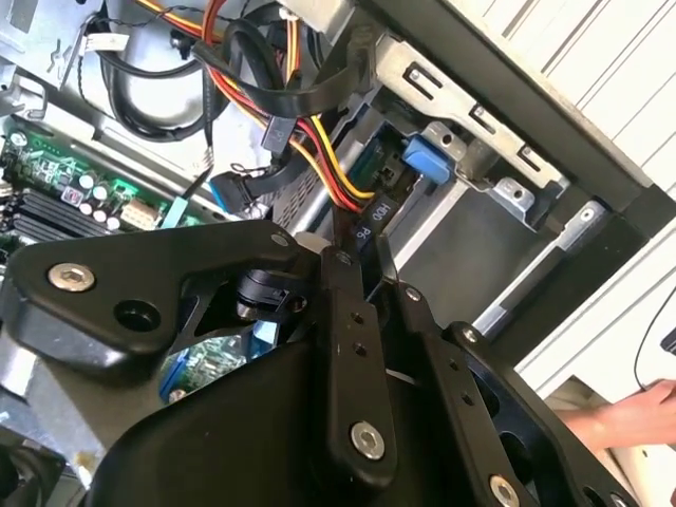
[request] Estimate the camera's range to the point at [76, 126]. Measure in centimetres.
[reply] 25.9
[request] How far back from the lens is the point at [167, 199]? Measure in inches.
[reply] 11.4
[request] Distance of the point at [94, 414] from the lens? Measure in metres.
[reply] 0.061
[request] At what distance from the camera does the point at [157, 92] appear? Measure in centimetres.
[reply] 26.3
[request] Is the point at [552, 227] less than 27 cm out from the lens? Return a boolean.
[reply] True
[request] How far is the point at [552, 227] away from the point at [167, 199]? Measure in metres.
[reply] 0.242
